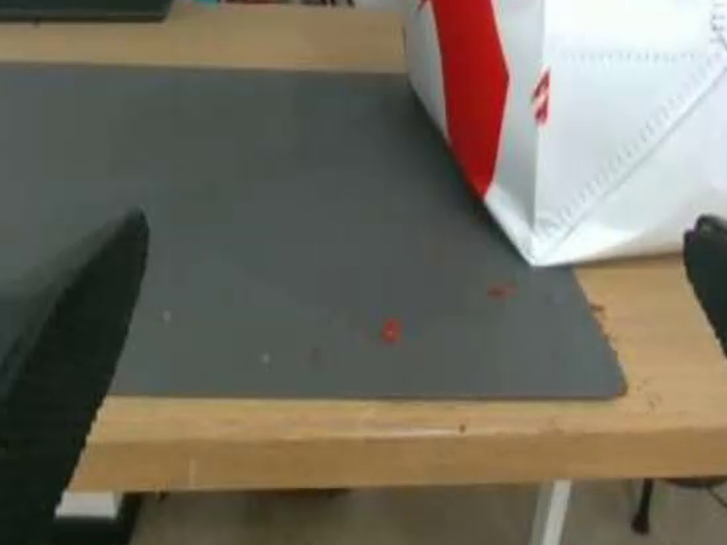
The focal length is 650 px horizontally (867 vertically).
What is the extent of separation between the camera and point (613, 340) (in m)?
0.286

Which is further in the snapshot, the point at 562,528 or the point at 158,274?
the point at 562,528

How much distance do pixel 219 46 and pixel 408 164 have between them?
294 mm

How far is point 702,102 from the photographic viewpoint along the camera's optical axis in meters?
0.323

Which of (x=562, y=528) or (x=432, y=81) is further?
(x=562, y=528)

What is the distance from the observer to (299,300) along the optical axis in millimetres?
302

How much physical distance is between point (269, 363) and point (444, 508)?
3.836 feet

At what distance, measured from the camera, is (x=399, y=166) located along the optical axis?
42.6 cm

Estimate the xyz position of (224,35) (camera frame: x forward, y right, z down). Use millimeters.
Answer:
(673, -148, -189)

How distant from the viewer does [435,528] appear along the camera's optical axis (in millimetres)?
1329

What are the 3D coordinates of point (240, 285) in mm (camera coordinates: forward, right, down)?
(310, -59, 4)

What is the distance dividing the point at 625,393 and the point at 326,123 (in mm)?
288

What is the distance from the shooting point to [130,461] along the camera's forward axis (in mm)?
228

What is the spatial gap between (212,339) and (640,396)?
0.176m

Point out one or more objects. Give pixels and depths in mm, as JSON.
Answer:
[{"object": "bag", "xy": [653, 9], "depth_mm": 308}]

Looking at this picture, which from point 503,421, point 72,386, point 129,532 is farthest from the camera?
point 129,532

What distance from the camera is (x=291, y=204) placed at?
14.77 inches

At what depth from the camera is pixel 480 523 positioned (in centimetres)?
134.9
